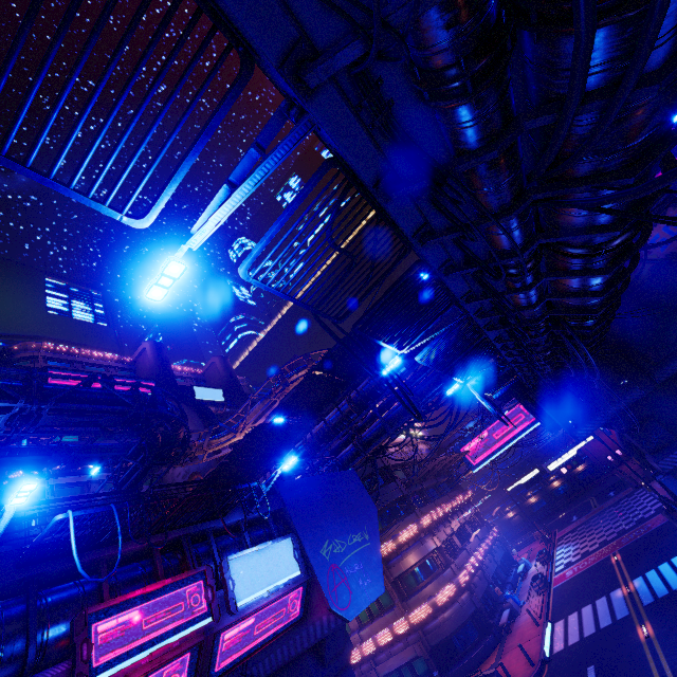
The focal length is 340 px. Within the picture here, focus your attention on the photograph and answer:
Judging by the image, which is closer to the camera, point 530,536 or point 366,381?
point 366,381

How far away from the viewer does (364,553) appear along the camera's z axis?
16766 millimetres

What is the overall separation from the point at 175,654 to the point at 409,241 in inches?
477

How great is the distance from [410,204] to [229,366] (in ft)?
236

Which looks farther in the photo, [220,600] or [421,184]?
[220,600]

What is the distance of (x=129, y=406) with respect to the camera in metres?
19.7

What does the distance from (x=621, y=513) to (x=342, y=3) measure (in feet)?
154

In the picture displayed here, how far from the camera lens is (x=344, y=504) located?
1850 cm

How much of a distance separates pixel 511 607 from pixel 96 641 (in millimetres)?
31512

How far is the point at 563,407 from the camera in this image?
88.6 feet

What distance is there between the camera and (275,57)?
3.21 m

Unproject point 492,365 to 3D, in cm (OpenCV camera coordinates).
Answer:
(745, 130, 1638)

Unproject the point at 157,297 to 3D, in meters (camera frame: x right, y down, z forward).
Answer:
(-2.64, -0.59, 4.92)

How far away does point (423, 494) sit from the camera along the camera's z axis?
115 ft

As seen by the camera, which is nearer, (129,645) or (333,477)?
(129,645)

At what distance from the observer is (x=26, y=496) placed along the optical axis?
6.79 meters

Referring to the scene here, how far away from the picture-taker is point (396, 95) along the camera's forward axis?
4.16m

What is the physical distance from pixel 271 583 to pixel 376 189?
1347 centimetres

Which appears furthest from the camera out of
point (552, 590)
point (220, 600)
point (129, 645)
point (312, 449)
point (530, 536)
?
point (530, 536)

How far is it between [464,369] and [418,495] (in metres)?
24.9

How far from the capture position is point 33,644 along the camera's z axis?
749cm

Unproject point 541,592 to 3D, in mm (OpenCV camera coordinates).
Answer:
(16831, 21138, 28125)

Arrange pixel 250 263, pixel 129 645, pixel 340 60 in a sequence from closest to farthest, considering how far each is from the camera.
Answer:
1. pixel 340 60
2. pixel 250 263
3. pixel 129 645
